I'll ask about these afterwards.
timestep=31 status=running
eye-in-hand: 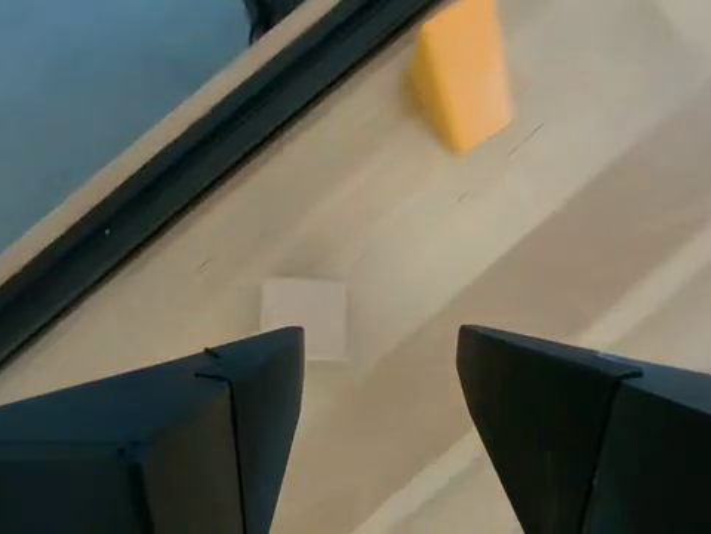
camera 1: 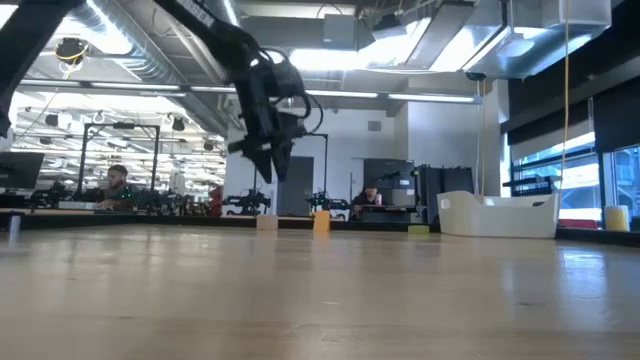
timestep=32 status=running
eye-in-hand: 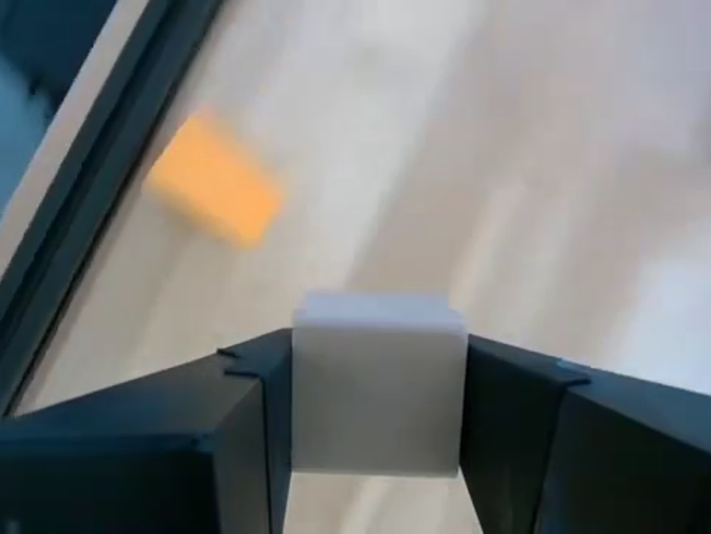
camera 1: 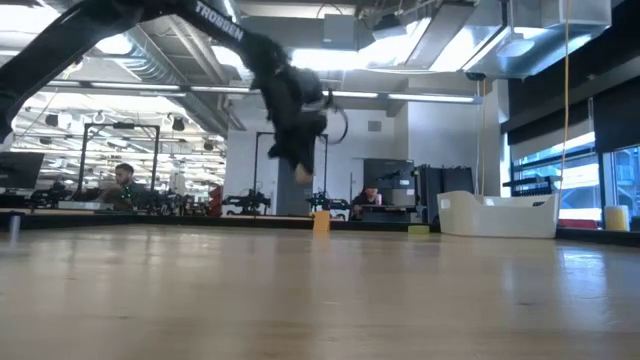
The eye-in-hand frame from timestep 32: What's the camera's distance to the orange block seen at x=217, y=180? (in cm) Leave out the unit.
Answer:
19.4
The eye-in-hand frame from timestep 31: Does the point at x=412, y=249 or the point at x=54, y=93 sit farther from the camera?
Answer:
point at x=54, y=93
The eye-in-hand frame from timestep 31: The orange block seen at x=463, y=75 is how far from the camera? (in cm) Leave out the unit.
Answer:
19.7
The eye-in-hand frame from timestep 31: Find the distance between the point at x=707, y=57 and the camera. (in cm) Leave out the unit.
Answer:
22.4
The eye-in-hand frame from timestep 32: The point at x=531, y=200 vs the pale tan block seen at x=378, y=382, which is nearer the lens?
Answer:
pale tan block seen at x=378, y=382
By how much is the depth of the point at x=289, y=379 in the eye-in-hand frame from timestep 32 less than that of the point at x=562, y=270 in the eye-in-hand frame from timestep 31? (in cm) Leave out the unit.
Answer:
12.9
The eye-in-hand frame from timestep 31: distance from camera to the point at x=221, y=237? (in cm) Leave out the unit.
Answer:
21.7
